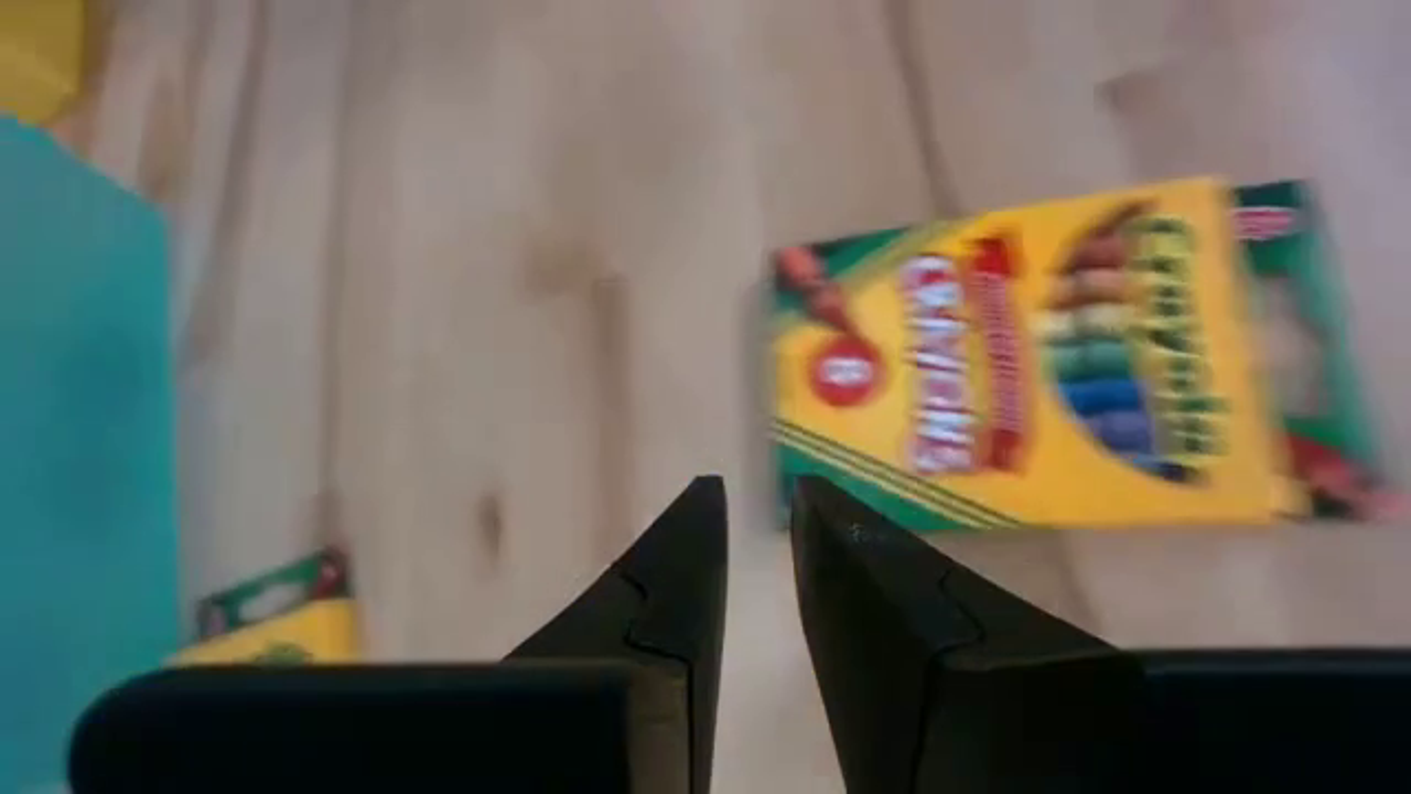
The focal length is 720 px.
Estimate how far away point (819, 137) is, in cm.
20.0
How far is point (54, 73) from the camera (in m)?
0.381
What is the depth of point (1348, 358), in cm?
13.9
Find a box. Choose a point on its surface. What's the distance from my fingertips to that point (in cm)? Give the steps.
Where the fingertips would meet: pixel (771, 515), depth ≈ 10.9 cm
Box: pixel (1037, 362), depth ≈ 15.1 cm
Ahead = object depth − fingertip depth = 15.1 − 10.9 = 4.2 cm
Right of the fingertips ≈ 6.0 cm
Down from the fingertips ≈ -2.5 cm
Distance = √(ahead² + right² + down²) = √(4.2² + 6.0² + (-2.5)²) = 7.7 cm
